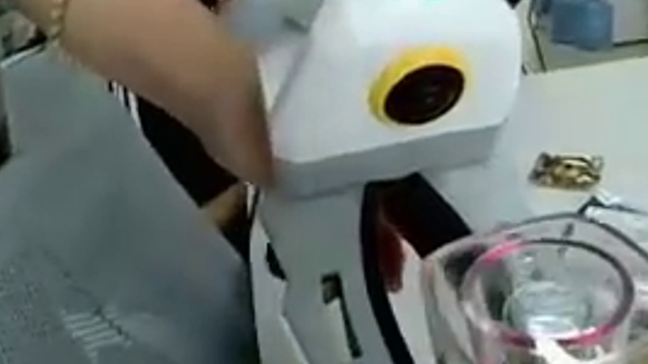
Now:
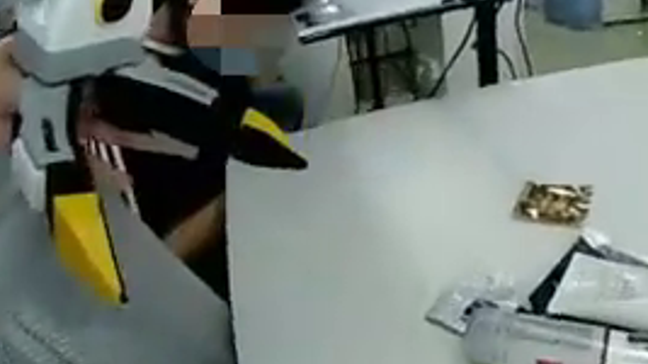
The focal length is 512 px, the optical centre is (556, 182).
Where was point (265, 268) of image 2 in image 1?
hidden
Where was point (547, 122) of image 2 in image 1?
[560, 107]
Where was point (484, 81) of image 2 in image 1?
hidden
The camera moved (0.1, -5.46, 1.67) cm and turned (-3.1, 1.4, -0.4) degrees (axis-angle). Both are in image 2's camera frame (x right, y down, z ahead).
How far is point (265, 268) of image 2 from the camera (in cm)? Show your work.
Match in image 1: hidden, so can't triangulate
Depth by eye ≈ 36.7 cm
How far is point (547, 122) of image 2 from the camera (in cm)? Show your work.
Match in image 1: (560, 107)
Lens distortion: small
With the camera's turn undone = (560, 107) rotated by (3.1, -1.4, 0.4) degrees = (548, 78)
Parallax in y = 78 − 122 = -44 px
Pixels from centre = 78 − 182 = -104 px
Depth = (focal length × move down − pixels from centre × move ahead) ÷ parallax = (512 × (-5.46) − (-104) × 1.67) ÷ (-44) = (-2795.52 − (-173.68)) ÷ (-44) = -2621.84 ÷ (-44) = 59.6 cm
